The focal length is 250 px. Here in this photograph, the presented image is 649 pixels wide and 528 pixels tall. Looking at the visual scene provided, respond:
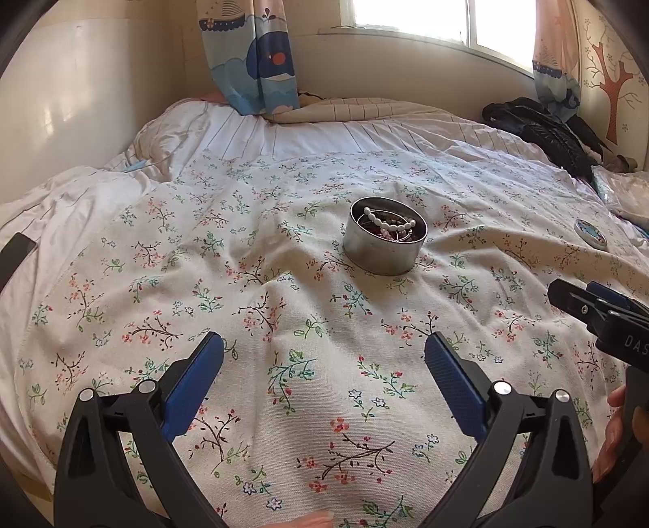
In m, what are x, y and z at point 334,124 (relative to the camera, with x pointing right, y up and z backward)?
(0.041, 0.489, -0.778)

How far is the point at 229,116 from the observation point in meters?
0.702

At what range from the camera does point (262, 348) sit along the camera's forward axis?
0.207 meters

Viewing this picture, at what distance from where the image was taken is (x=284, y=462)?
11.9 centimetres

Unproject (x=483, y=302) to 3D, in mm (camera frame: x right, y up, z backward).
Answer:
(178, -42, -233)

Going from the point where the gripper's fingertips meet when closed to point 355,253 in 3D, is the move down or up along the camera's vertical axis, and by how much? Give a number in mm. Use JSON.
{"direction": "up", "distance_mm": 48}

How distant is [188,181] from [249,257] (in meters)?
0.313

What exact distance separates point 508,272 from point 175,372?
0.345 m

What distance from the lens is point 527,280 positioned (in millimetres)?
240

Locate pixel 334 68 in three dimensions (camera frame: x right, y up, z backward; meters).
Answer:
(0.051, 0.861, -0.852)

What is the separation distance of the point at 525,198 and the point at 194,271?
59.7 centimetres

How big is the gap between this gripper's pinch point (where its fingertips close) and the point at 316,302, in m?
0.116

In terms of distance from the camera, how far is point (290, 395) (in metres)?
0.154

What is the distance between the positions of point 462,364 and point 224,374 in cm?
17.6

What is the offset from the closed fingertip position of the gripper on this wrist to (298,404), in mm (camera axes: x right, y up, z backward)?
(-16, -59, -18)

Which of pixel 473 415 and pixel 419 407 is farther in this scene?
pixel 419 407

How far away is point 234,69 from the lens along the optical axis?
2.196ft

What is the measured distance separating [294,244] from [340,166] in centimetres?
30.4

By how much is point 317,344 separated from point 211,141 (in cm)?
65.3

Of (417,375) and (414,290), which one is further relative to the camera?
(414,290)

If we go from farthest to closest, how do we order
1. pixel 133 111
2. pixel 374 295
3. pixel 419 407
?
pixel 133 111, pixel 374 295, pixel 419 407

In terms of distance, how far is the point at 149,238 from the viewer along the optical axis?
296 mm

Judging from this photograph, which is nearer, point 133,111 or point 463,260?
point 463,260

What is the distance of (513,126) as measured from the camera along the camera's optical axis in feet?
2.175

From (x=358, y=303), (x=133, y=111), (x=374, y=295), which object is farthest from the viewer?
(x=133, y=111)

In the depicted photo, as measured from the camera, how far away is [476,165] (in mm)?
546

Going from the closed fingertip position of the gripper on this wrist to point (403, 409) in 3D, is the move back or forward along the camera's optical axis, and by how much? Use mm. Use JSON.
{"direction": "forward", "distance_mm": 19}
